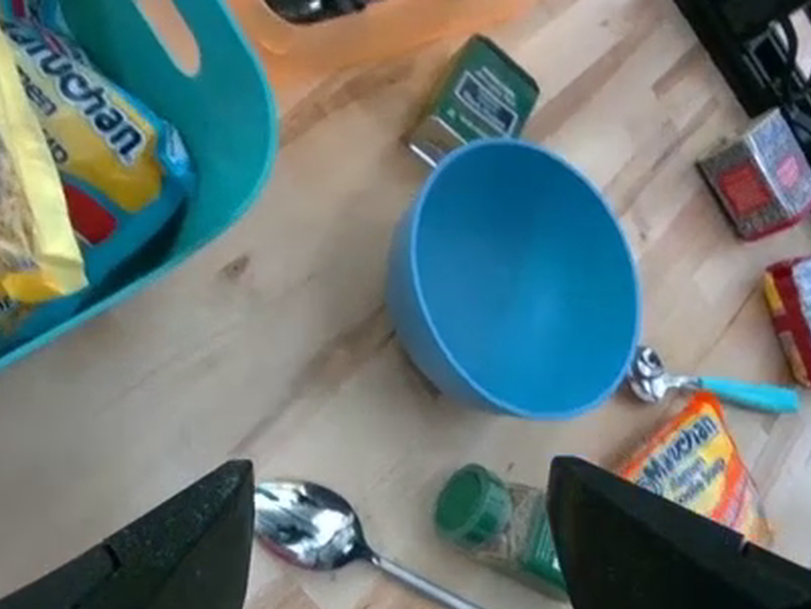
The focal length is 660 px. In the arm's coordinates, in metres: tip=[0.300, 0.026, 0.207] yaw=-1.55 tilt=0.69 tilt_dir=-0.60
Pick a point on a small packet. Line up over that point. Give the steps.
Small packet: pixel (118, 148)
Spot straight below the gripper: (163, 496)
Gap right in the picture ≈ -0.036 m
Gap up in the picture ≈ 0.136 m
Picture right, in the arm's axes = (cos(yaw), sin(yaw)) = (cos(-1.55), sin(-1.55)) = (0.021, -1.000)
Picture up, in the arm's axes = (-sin(yaw), cos(yaw)) = (1.000, 0.021)
Move = gap right × picture right + gap up × picture up = -0.036 × (0.021, -1.000) + 0.136 × (1.000, 0.021) = (0.135, 0.039) m
Target = tip + move = (0.300, 0.026) + (0.135, 0.039) = (0.435, 0.065) m
Length of the move = √(0.135² + 0.039²) = 0.141 m
Lined up before the move (within 0.02 m)? 0.141 ≥ 0.02, so no
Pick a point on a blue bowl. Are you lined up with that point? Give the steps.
Blue bowl: pixel (512, 294)
Spot straight below the gripper: (163, 496)
Gap right in the picture ≈ 0.203 m
Gap up in the picture ≈ 0.123 m
Picture right, in the arm's axes = (cos(yaw), sin(yaw)) = (cos(-1.55), sin(-1.55)) = (0.021, -1.000)
Picture up, in the arm's axes = (-sin(yaw), cos(yaw)) = (1.000, 0.021)
Move = gap right × picture right + gap up × picture up = 0.203 × (0.021, -1.000) + 0.123 × (1.000, 0.021) = (0.127, -0.200) m
Target = tip + move = (0.300, 0.026) + (0.127, -0.200) = (0.427, -0.174) m
Length of the move = √(0.127² + (-0.200)²) = 0.237 m
Lined up (within 0.02 m)? 0.237 ≥ 0.02, so no
